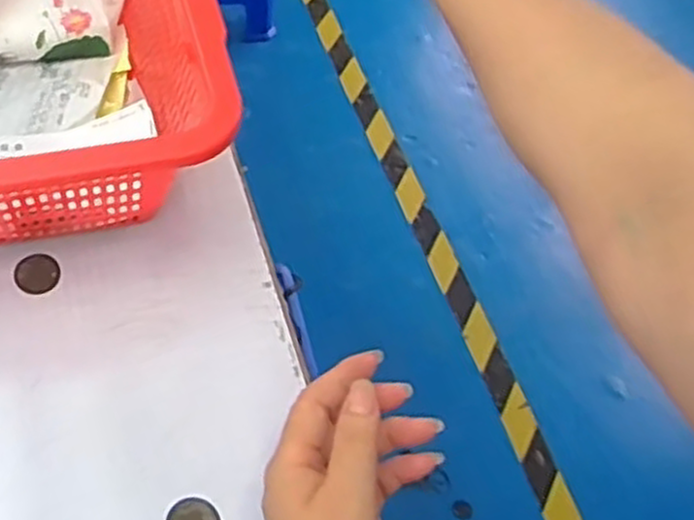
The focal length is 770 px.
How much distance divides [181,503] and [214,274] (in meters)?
0.140

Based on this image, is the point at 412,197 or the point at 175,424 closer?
the point at 175,424

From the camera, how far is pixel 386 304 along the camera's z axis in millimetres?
1256

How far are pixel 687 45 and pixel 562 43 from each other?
1526 mm

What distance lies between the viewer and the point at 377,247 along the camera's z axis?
4.346ft

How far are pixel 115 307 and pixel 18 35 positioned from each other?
195 mm

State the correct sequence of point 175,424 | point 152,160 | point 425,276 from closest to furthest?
point 152,160 → point 175,424 → point 425,276

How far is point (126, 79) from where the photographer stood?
50.7 centimetres

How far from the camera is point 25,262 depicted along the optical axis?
1.456 feet

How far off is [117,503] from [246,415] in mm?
85

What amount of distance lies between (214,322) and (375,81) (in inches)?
45.61

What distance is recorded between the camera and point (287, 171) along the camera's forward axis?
122.7 centimetres

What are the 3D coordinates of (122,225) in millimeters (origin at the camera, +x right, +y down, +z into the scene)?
(-137, -21, 451)

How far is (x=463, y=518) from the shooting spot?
1.146m

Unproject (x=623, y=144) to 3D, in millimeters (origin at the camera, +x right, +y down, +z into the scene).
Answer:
(105, -46, 339)

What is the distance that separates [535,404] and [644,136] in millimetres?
986

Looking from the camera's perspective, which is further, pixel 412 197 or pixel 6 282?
pixel 412 197

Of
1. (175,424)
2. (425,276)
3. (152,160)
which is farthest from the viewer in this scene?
(425,276)

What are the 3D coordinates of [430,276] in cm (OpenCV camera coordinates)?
(12.8, 2.9, 137.8)

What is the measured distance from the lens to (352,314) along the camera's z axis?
1209mm

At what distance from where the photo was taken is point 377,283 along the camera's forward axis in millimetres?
1273

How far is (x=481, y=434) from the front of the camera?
1209 millimetres
